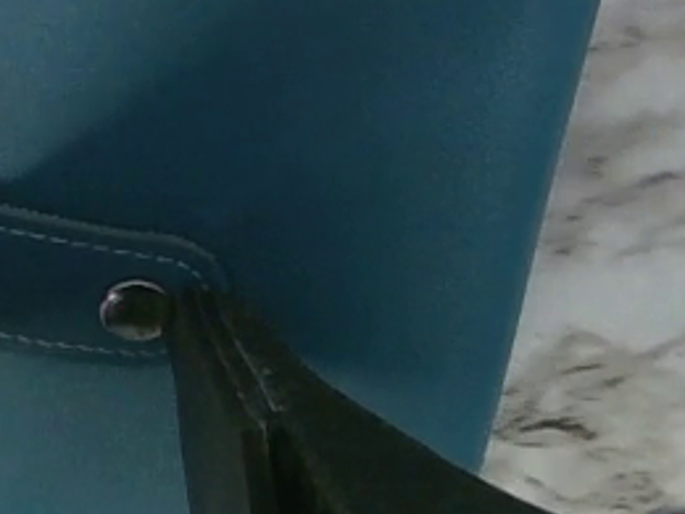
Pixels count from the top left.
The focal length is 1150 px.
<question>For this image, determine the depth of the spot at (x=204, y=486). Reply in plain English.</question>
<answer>Its depth is about 13.1 centimeters.</answer>
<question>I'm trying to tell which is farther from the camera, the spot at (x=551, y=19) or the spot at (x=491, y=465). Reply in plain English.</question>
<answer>It would be the spot at (x=491, y=465).</answer>
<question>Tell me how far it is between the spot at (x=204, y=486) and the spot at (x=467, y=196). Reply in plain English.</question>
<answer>~4.6 centimeters</answer>
